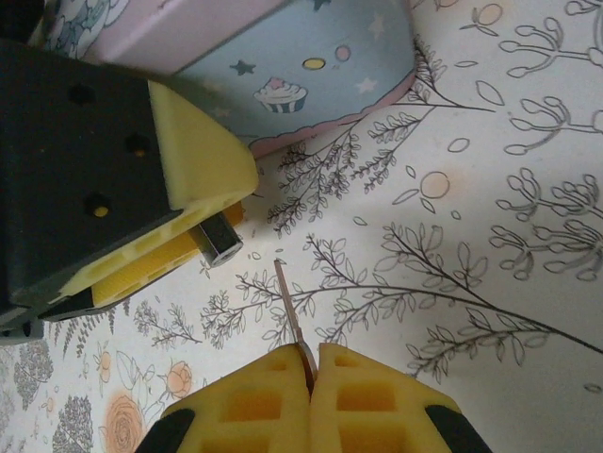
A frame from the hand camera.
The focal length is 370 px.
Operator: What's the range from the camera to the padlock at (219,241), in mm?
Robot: 112 millimeters
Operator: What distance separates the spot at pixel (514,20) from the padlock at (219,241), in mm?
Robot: 110 millimeters
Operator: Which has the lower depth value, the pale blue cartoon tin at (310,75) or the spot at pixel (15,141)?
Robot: the spot at pixel (15,141)
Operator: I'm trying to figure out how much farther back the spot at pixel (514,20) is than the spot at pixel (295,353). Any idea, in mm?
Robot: 22 millimeters
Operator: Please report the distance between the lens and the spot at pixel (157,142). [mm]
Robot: 89 millimeters
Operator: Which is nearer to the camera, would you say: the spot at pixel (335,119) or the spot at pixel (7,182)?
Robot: the spot at pixel (7,182)
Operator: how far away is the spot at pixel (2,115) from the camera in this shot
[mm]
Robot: 77 millimeters
